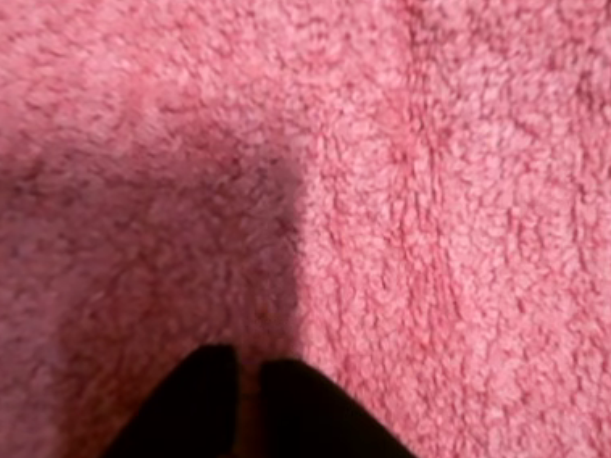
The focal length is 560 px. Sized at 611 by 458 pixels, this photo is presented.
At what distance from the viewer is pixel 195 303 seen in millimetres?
73

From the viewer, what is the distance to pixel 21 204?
7.1 centimetres

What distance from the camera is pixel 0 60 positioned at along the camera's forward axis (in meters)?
0.068

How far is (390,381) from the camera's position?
7.1 centimetres

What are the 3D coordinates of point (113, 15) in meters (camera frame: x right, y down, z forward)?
(-0.023, -0.026, 0.068)

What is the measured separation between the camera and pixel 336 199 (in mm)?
70

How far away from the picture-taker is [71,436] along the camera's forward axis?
0.243 ft

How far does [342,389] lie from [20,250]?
45 mm

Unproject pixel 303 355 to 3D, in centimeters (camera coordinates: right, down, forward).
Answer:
(0.0, 1.6, 7.2)

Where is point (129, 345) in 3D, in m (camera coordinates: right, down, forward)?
(-0.023, 0.015, 0.073)

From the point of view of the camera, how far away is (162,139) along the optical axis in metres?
0.069

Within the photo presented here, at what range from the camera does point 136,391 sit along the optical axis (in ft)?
0.243

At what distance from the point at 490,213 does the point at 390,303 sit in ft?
0.055

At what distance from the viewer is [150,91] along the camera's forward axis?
0.226 ft

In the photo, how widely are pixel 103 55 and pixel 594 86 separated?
60mm

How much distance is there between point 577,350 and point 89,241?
0.064 metres

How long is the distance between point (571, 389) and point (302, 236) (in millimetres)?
38
